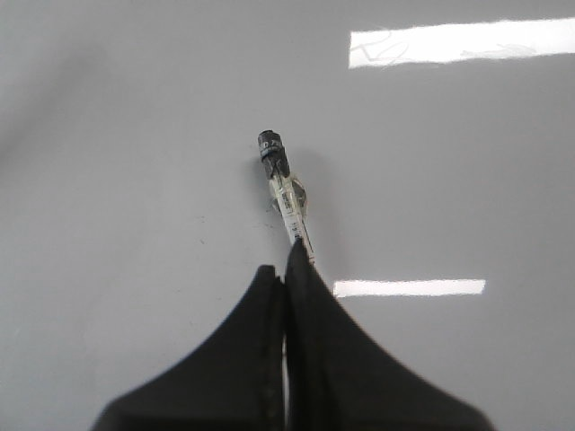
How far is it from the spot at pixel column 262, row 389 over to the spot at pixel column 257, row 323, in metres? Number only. 0.022
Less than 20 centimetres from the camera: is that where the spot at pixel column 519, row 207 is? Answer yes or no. No.
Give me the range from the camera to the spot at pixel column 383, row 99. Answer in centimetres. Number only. 39.6
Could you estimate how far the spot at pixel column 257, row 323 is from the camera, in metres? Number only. 0.082
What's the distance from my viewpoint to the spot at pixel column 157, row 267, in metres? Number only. 0.365
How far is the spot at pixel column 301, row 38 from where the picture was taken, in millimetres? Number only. 417
